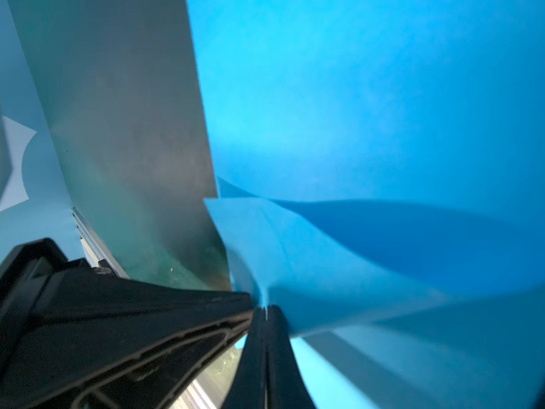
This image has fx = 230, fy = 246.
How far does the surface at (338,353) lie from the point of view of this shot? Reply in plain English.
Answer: The distance between the lens and the surface at (338,353) is 8.6 centimeters.
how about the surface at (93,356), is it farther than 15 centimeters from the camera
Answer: no
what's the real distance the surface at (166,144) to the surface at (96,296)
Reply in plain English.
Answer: From the surface at (166,144) to the surface at (96,296) it is 7.3 centimeters.
